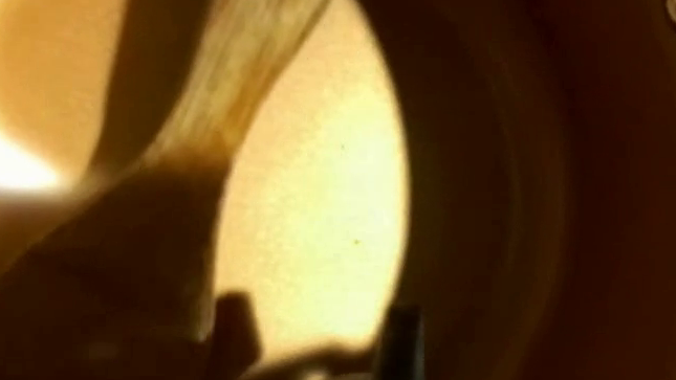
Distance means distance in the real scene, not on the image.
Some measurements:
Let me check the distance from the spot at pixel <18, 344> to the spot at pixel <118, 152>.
Roughly 4.9 cm.

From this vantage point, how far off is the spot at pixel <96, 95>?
Roughly 19.4 cm.

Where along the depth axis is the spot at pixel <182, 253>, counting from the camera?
Roughly 18.7 cm.

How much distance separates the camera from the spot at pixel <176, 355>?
Roughly 19.2 cm.

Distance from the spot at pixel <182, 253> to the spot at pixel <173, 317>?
Roughly 1.7 cm.

